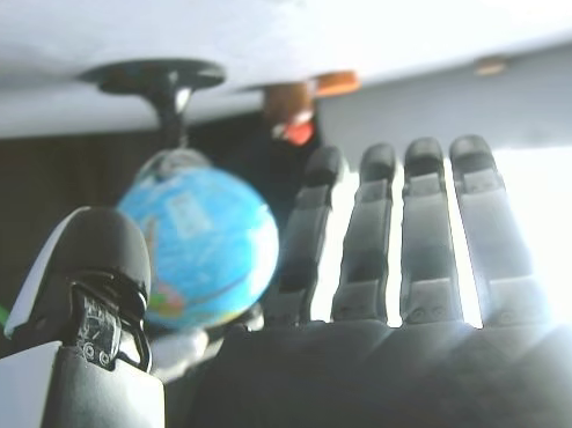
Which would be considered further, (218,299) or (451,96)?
(451,96)

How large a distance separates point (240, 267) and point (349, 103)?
1.460 feet

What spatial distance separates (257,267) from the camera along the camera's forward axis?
0.310m

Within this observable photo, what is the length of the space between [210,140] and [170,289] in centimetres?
65.3

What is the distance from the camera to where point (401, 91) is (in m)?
0.573

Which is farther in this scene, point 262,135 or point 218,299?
point 262,135

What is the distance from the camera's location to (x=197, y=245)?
0.284 meters

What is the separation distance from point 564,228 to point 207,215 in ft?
1.656

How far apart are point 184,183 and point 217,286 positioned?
87 mm

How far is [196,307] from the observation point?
291 millimetres

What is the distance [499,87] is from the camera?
1.574 ft

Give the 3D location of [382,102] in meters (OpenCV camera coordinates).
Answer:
(0.162, -0.187, 0.601)

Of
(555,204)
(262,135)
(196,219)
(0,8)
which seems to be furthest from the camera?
(262,135)

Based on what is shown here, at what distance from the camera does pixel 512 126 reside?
1.603 ft

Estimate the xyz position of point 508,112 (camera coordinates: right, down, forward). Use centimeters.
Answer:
(31.2, -14.2, 48.5)

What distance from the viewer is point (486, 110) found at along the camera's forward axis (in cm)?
50.2

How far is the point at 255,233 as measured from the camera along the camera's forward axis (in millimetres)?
309

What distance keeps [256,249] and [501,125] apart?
1.357 ft

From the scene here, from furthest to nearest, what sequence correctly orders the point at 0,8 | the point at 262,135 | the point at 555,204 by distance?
1. the point at 262,135
2. the point at 555,204
3. the point at 0,8

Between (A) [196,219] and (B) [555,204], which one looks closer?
(A) [196,219]

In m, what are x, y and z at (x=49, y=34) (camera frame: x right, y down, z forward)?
(-0.127, -0.096, 0.197)

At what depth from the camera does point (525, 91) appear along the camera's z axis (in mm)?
463

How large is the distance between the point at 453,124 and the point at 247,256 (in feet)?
1.350
